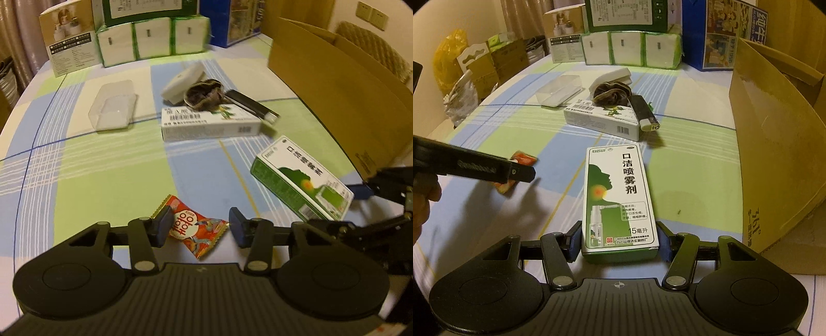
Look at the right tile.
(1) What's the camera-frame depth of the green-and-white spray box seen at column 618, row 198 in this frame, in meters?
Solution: 0.141 m
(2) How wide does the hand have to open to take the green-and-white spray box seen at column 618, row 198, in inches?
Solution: 1.9 in
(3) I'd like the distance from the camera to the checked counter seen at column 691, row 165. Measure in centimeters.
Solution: 21.7 cm
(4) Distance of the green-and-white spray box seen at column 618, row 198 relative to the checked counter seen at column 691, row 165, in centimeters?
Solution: 11.9 cm
